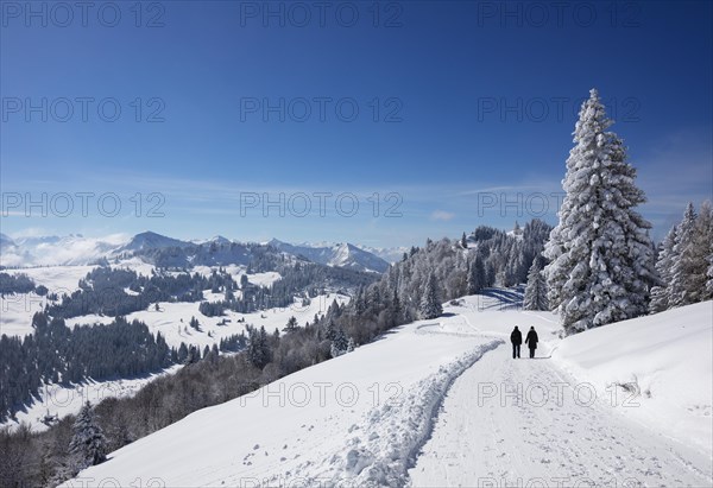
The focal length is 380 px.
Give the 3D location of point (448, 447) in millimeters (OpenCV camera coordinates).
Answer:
(1998, 4408, 8227)

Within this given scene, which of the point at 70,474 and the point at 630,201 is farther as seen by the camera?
the point at 70,474

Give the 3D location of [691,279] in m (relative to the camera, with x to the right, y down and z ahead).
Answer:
(25.14, 2.68, 28.50)

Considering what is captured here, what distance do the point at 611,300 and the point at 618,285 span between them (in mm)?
888

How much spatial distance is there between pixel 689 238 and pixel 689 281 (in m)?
5.90

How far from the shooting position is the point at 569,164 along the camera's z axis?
22219mm

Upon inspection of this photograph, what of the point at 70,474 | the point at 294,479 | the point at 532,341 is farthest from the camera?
the point at 70,474

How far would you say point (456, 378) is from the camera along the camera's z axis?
1570 cm

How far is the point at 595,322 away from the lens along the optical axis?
784 inches

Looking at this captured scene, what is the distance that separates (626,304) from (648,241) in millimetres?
4005

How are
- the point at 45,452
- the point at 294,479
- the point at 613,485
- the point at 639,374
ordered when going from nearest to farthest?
the point at 613,485
the point at 294,479
the point at 639,374
the point at 45,452

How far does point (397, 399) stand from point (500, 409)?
322cm

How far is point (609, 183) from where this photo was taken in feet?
67.2

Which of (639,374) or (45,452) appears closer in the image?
(639,374)

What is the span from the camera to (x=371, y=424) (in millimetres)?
10172

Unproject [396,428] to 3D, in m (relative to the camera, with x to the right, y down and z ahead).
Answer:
(0.97, 4.48, 9.23)

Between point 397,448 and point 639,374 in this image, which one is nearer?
point 397,448

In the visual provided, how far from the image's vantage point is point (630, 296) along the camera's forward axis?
20.0 metres

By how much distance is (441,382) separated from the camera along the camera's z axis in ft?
46.6

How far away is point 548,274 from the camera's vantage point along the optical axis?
22.4 m

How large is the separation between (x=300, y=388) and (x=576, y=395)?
15.2 metres

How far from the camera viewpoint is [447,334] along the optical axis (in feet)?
173

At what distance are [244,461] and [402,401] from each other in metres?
4.94
